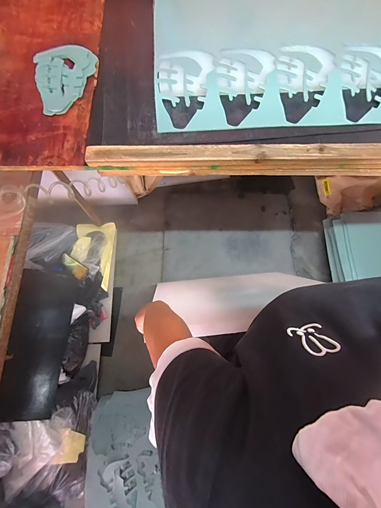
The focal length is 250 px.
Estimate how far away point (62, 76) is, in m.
0.546
